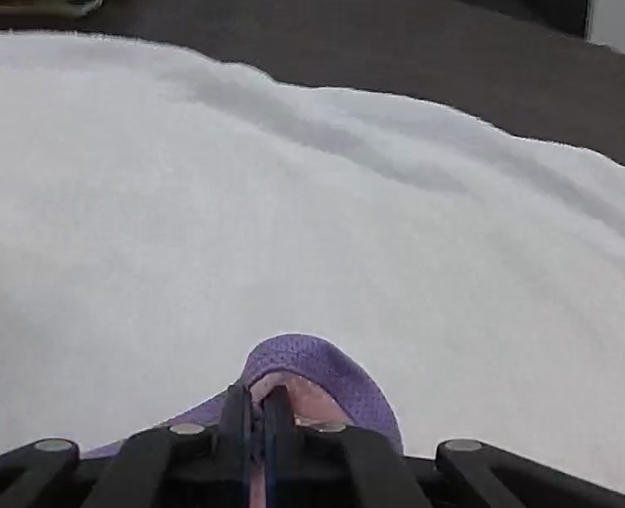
Estimate the distance between the camera and the surface at (459, 430). I need it in mm. Answer in JSON. Answer: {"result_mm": 213}
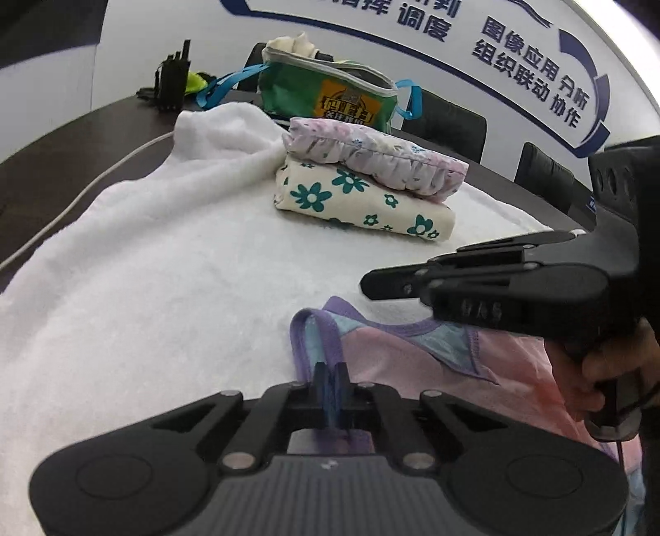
Estimate the distance between the camera and the surface at (260, 445). I need it in mm. Answer in JSON. Answer: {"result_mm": 66}
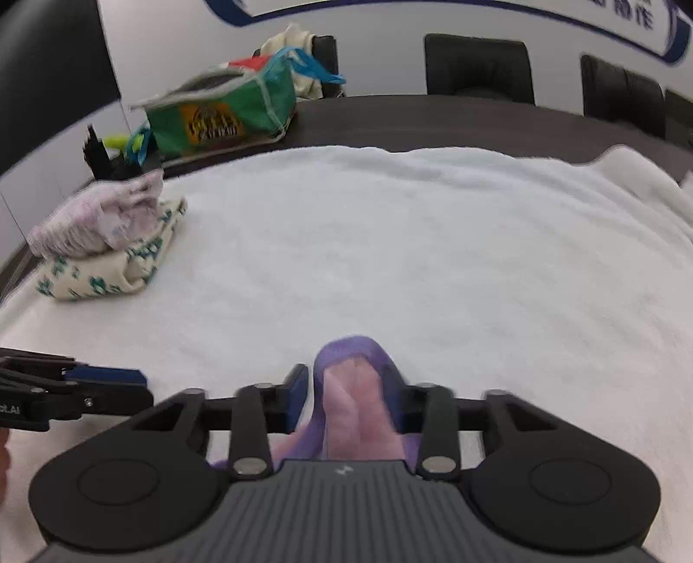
Estimate the distance between the camera and the surface at (452, 161). I need it in mm. Answer in JSON. Answer: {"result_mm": 356}
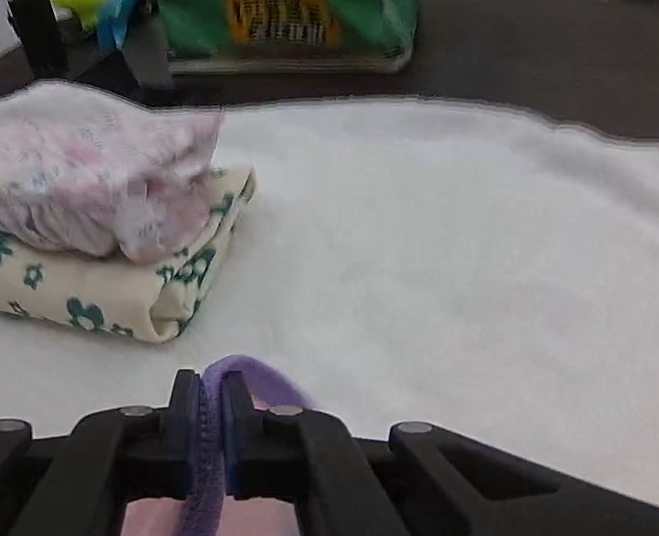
Estimate the distance between the camera and the surface at (162, 122). I need it in mm. Answer in JSON. Answer: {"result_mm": 337}
